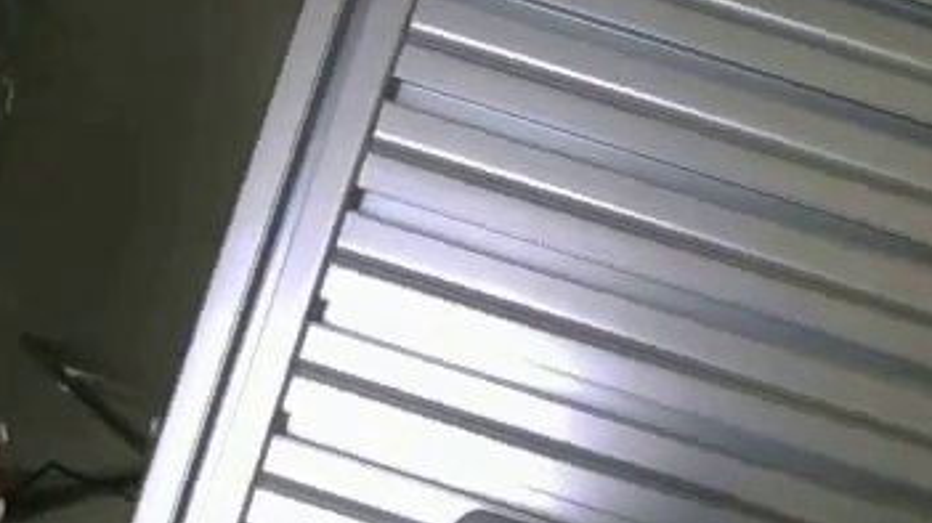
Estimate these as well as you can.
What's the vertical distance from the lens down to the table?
The camera is 35.2 centimeters above the table.
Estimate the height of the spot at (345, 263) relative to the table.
Relative to the table, the height of the spot at (345, 263) is 0.0 centimeters.
